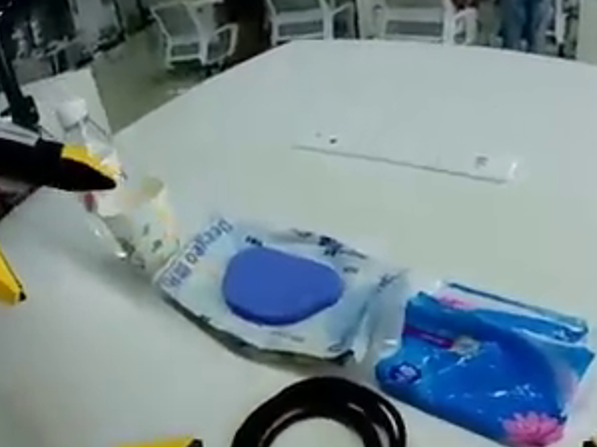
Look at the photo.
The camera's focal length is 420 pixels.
Range to pixel x=262, y=30? Tell me briefly. -> Approximately 128.3 inches.
Report the depth value at pixel x=248, y=316. Tell me briefly. -> Close to 12.8 inches.
From where this photo was taken, how far away is the crumpled blue pouch at x=492, y=358? Tell me briefly. -> About 9.3 inches from the camera.
how far away is pixel x=310, y=332 from the camera in this shot
Tell me briefly. -> 11.7 inches or so.
Pixel x=230, y=228 nearer to the lens than pixel x=54, y=210? (yes/no) -> Yes
Estimate how far from the lens pixel x=270, y=172 is. Tell me briefly. -> 20.6 inches from the camera.
Please tell me the depth of pixel x=278, y=42 as seen from the camera. Tell me briefly. -> 118.0 inches from the camera.
What's the 3D distance pixel x=310, y=332 to the crumpled blue pouch at x=492, y=358? Tell me briefly. -> Looks like 5.1 inches.
